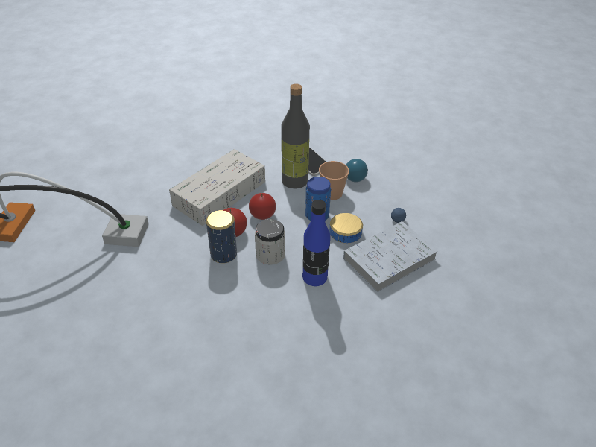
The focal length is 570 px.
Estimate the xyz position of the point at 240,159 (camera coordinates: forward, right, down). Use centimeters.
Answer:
(160.2, -16.3, -18.2)

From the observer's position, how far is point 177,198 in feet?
4.905

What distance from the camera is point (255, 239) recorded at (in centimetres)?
134.9

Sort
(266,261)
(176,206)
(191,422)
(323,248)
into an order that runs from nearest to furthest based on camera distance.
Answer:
1. (191,422)
2. (323,248)
3. (266,261)
4. (176,206)

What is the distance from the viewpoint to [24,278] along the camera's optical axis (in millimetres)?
1345

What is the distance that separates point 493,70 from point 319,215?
128.1 centimetres

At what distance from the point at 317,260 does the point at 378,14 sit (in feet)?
5.261

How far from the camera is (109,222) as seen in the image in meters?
1.442

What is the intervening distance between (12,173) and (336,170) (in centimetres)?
80.9

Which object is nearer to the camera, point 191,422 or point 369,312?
point 191,422

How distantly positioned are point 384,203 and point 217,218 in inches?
19.29

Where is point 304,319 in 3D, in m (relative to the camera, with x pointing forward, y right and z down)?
(1.266, 0.014, 0.216)

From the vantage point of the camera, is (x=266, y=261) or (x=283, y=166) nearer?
(x=266, y=261)

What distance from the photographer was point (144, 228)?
1450mm

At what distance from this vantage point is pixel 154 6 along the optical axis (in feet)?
8.277

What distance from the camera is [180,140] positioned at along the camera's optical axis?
5.802 ft

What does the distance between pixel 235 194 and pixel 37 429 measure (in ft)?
2.404

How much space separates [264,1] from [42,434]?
2.090 m

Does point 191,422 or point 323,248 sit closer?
point 191,422

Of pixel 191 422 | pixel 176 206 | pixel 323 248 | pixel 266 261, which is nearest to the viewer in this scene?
pixel 191 422

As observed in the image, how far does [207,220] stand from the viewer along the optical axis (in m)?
1.321

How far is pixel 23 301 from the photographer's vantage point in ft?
4.246

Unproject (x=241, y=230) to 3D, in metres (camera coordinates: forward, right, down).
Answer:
(1.422, -0.143, 0.018)
